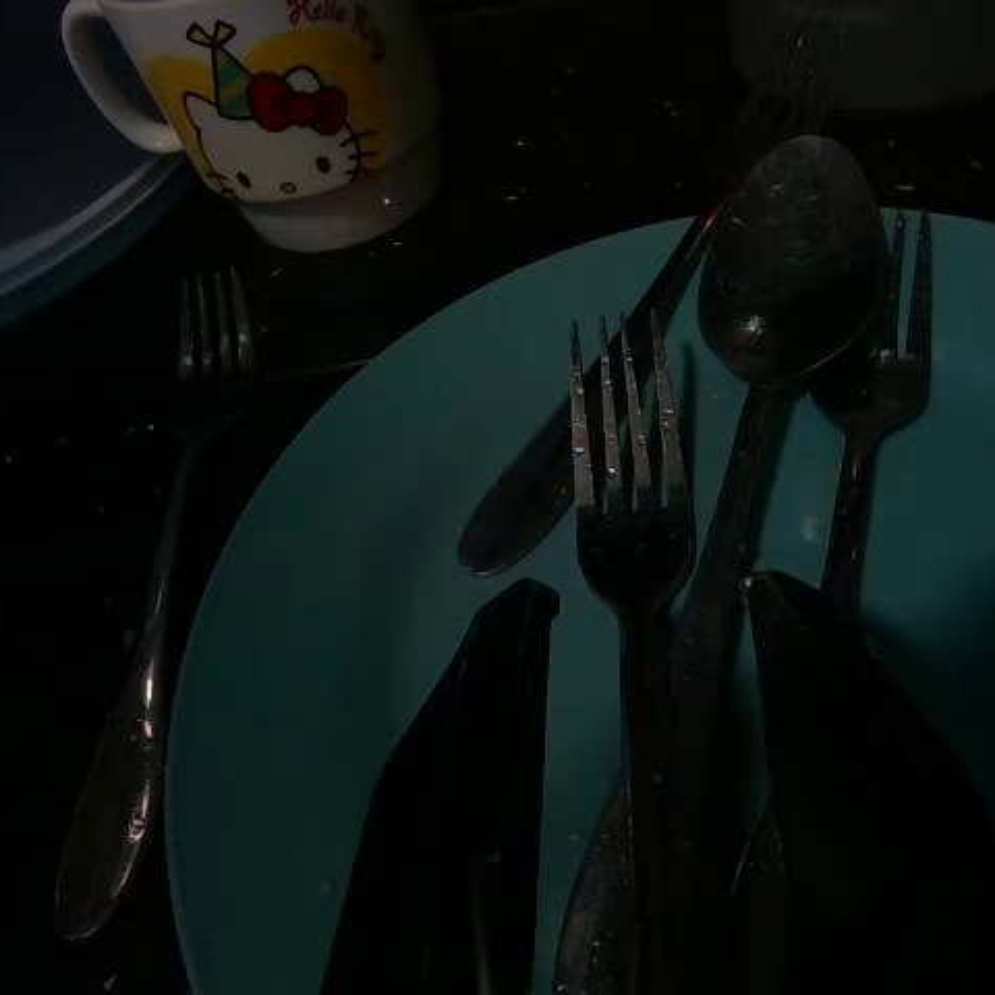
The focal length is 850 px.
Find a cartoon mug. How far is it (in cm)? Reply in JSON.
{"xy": [297, 102], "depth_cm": 23.1}
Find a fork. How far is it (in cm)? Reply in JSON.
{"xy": [117, 809], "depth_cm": 16.4}
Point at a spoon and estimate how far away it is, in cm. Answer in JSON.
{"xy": [794, 270], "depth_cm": 18.7}
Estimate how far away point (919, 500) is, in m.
0.170
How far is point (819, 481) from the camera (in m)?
0.175
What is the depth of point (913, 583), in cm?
15.9
